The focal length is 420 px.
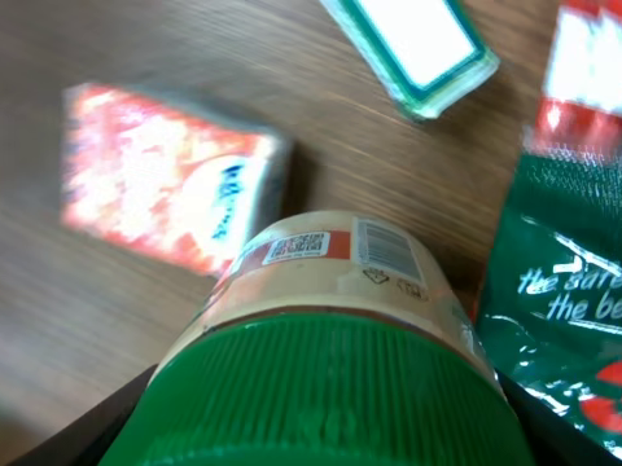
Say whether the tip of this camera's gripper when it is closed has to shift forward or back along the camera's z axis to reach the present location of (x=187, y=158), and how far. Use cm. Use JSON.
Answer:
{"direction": "forward", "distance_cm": 4.4}

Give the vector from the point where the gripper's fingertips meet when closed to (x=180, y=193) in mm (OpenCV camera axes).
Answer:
(-47, -48, 49)

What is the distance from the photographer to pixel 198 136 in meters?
0.14

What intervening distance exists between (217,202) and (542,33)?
121 mm

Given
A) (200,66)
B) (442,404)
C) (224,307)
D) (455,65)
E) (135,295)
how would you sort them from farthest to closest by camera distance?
(135,295) > (200,66) > (455,65) > (224,307) > (442,404)

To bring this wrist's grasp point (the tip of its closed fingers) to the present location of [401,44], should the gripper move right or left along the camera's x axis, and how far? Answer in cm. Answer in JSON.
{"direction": "right", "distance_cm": 2.2}

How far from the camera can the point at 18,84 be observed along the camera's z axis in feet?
0.58

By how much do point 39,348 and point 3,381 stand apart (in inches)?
1.43

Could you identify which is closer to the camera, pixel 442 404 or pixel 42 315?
pixel 442 404

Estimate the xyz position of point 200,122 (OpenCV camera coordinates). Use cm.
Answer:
(-3.6, -3.6, 13.9)

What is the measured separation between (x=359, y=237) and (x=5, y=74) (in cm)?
17.2

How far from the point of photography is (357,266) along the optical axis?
0.08 meters

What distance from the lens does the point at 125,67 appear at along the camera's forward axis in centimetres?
16.6

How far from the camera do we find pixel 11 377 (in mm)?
228

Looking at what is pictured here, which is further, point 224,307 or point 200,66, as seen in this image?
point 200,66

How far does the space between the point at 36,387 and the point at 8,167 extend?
0.388ft

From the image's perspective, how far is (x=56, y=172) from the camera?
186mm

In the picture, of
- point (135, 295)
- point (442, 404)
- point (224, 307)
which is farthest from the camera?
point (135, 295)

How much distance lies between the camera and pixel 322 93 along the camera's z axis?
15.4cm

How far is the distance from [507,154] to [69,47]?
173 mm

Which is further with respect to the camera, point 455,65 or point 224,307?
point 455,65

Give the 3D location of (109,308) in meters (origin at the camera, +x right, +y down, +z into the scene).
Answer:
(-0.095, 0.036, 0.202)

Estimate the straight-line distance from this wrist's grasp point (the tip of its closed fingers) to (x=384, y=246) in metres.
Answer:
0.04

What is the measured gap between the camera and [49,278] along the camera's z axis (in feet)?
0.67

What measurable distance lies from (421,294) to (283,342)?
0.109ft

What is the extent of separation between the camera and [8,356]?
0.22 metres

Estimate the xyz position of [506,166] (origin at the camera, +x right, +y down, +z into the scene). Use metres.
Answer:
(0.070, -0.024, 0.147)
